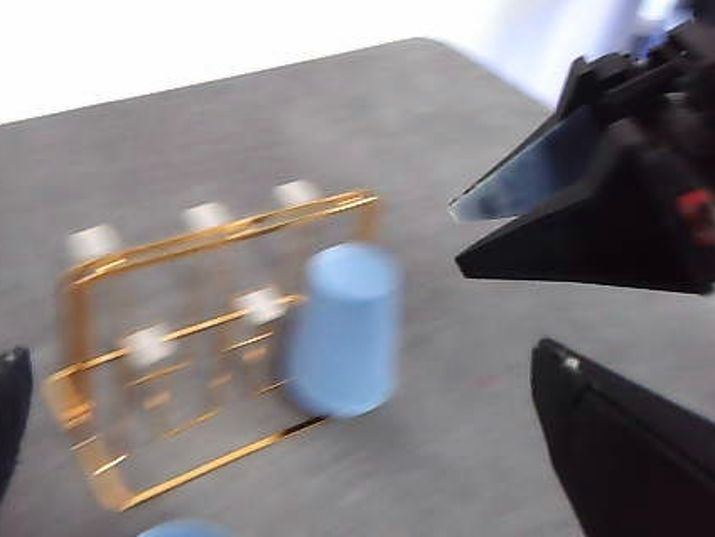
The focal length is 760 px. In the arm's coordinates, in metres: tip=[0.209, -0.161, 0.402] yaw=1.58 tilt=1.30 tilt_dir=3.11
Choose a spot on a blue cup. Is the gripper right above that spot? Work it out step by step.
Blue cup: at (344, 338)
Going straight down, the gripper lands: below the image
Offset right in the image ≈ 0.083 m
Offset up in the image ≈ 0.286 m
Image right, in the arm's axes = (cos(yaw), sin(yaw)) = (cos(1.58), sin(1.58)) = (-0.009, 1.000)
Image up, in the arm's axes = (-sin(yaw), cos(yaw)) = (-1.000, -0.009)
Move = offset right × image right + offset up × image up = 0.083 × (-0.009, 1.000) + 0.286 × (-1.000, -0.009) = (-0.287, 0.080) m
Target = tip + move = (0.209, -0.161) + (-0.287, 0.080) = (-0.078, -0.081) m
Length of the move = √((-0.287)² + 0.080²) = 0.298 m
Lined up (within 0.02 m)? 0.298 ≥ 0.02, so no
